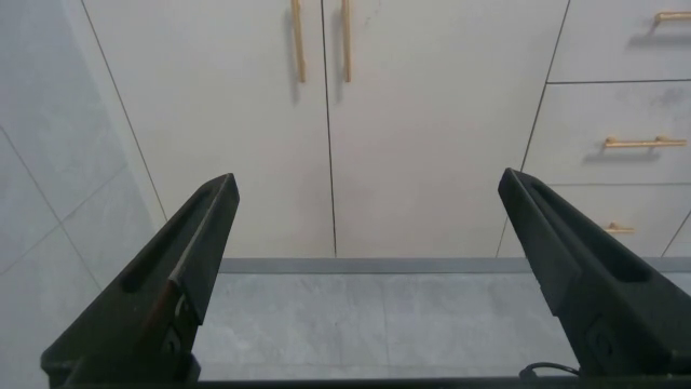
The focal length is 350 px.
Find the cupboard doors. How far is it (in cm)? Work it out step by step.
Position in the image: (320, 108)
Endpoints: (135, 131), (326, 123)
Apparent size = sqrt((326 - 135)^2 + (131 - 123)^2) = 191 px
True size ≈ 39.0 cm
Distance = focal length * true size / apparent size = 350 * 39.0 / 191 = 71.5 cm
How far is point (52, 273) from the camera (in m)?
0.568
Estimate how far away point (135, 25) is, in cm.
60.2
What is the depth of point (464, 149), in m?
0.742
